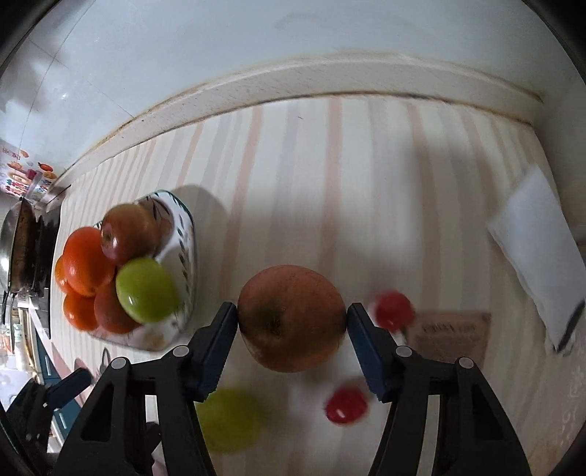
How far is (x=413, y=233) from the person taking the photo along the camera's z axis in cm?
15.1

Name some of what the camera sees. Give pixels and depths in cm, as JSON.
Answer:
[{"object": "floral dish", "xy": [185, 234], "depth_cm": 18.9}, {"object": "striped desk", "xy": [330, 176], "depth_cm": 17.8}, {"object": "reddish apple", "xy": [291, 319], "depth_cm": 10.0}]

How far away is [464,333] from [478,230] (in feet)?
0.26

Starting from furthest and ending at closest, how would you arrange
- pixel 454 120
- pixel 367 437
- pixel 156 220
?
pixel 156 220, pixel 454 120, pixel 367 437

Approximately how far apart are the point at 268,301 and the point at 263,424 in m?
0.14

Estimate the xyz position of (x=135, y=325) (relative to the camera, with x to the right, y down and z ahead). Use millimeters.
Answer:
(-153, 75, 175)

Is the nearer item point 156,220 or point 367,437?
point 367,437

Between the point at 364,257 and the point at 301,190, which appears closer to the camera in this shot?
the point at 364,257

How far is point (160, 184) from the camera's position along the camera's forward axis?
0.24 m

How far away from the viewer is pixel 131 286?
0.14 meters

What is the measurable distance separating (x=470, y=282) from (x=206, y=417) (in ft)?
0.70

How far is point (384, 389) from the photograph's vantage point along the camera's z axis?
63mm

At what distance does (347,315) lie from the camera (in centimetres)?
11.3

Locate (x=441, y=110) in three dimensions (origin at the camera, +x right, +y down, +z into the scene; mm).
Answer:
(152, -140, 160)

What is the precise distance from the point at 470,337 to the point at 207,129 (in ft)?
1.11

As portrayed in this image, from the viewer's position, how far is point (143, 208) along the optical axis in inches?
7.31

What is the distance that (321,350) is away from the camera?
0.10 metres

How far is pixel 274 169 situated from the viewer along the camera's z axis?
7.66 inches
